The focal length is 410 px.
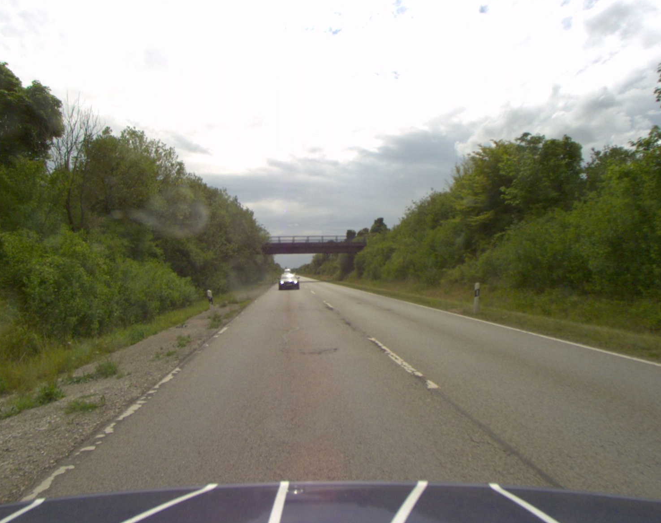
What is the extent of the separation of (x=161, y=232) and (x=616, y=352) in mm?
25301

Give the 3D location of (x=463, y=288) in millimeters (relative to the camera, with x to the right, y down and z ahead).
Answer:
(7324, 1555, 24102)

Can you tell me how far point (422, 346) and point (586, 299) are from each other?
857cm

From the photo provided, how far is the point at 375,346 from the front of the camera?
360 inches

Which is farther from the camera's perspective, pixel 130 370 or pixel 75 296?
pixel 75 296

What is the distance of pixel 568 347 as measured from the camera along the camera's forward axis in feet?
29.8

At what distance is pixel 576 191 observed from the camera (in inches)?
936

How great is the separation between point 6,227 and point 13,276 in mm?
3173

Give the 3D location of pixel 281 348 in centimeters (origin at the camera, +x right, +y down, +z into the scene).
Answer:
(-112, 191, 878)

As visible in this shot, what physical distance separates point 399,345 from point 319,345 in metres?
1.78

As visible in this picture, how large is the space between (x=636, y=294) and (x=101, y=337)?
49.1 feet

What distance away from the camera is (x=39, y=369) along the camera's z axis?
7.15 meters

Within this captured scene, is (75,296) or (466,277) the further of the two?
(466,277)

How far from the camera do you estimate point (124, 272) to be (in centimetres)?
1392

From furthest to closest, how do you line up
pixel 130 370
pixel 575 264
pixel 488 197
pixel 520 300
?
pixel 488 197 > pixel 520 300 > pixel 575 264 > pixel 130 370

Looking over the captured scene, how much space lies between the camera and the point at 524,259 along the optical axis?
1805cm

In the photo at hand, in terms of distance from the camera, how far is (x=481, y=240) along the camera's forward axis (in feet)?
89.5

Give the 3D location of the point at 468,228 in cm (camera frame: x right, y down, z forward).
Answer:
(962, -226, 3066)

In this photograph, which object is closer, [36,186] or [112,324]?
[112,324]

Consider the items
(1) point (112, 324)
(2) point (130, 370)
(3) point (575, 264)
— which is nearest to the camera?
(2) point (130, 370)

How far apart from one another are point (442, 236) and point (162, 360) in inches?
1090

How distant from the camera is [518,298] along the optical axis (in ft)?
56.6

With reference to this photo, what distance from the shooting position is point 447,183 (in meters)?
39.8
